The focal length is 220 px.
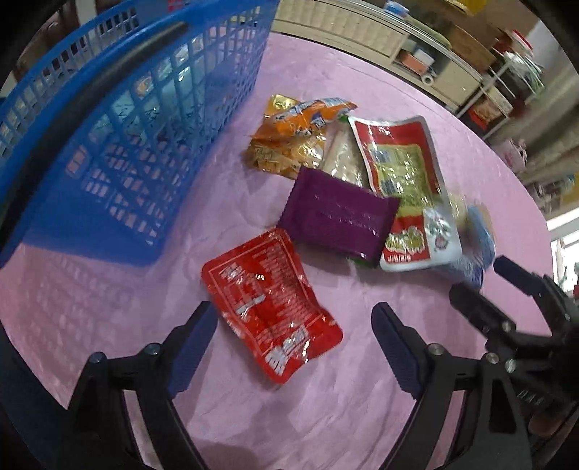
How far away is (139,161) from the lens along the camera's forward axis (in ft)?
0.210

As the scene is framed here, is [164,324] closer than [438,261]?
Yes

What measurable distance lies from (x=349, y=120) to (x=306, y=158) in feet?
0.175

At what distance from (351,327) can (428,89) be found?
5.190 feet

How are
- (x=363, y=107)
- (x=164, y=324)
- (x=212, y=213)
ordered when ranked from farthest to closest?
1. (x=363, y=107)
2. (x=212, y=213)
3. (x=164, y=324)

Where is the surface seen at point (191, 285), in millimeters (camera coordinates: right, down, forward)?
(-62, 26, 125)

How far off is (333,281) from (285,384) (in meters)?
0.075

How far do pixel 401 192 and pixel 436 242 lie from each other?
48mm

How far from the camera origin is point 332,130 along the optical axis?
0.163 m

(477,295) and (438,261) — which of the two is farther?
(438,261)

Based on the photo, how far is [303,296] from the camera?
127 mm

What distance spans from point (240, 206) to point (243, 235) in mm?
21

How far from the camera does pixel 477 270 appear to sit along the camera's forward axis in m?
0.151

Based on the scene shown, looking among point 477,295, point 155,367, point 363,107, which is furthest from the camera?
point 363,107

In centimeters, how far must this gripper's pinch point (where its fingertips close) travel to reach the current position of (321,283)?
2.3

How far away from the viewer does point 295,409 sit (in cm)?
11.5

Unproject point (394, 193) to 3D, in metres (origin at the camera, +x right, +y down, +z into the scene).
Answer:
(0.077, -0.036, 0.153)

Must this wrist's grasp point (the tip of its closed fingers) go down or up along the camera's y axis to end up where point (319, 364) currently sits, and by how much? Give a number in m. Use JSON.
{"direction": "down", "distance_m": 0.044}

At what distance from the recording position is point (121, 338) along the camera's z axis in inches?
4.08

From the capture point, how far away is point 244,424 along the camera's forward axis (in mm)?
105

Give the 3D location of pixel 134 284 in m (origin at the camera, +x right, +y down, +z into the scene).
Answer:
(-0.103, 0.028, 0.116)

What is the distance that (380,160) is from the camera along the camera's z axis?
0.524 feet

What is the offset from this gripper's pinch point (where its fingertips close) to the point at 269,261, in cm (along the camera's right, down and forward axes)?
(-1.3, -2.4, -0.5)

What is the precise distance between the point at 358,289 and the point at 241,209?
9.5 centimetres

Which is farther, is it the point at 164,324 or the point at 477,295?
the point at 164,324

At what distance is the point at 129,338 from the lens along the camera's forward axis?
105 mm

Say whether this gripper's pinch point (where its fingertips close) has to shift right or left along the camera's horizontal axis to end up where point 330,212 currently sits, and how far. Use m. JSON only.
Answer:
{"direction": "right", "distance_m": 0.022}
